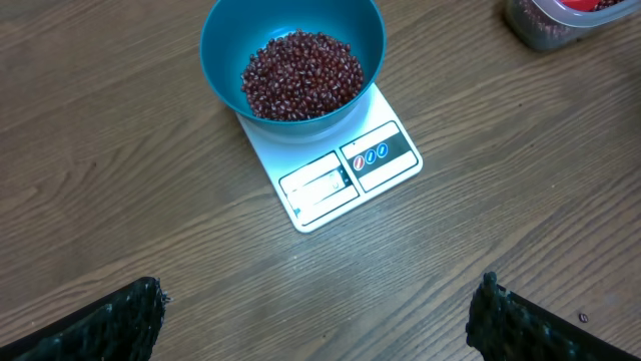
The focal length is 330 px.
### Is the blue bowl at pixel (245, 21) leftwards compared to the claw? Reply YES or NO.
YES

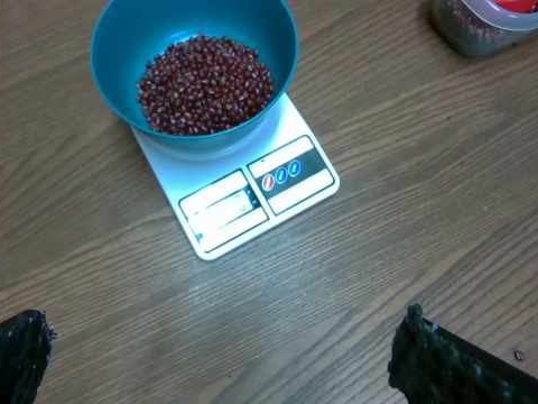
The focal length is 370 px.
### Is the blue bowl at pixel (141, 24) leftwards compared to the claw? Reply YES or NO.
YES

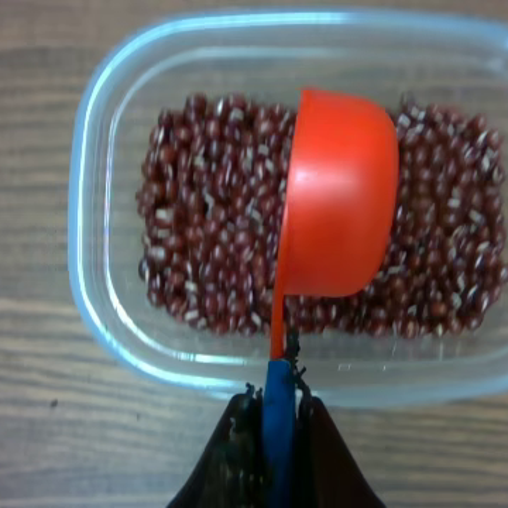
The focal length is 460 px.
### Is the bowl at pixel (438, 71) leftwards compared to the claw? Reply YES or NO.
NO

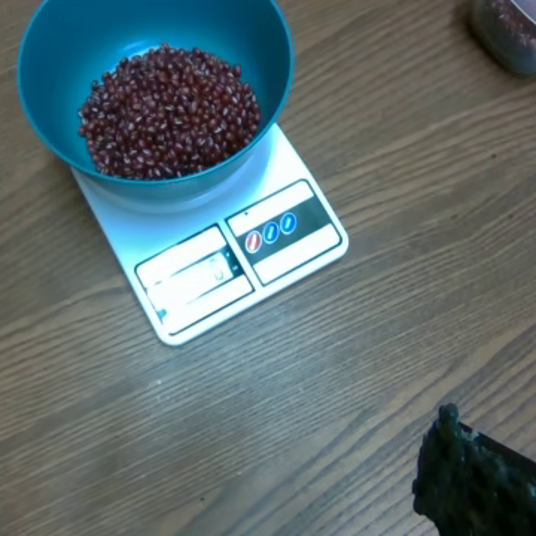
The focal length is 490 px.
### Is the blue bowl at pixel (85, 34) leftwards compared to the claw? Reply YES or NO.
YES

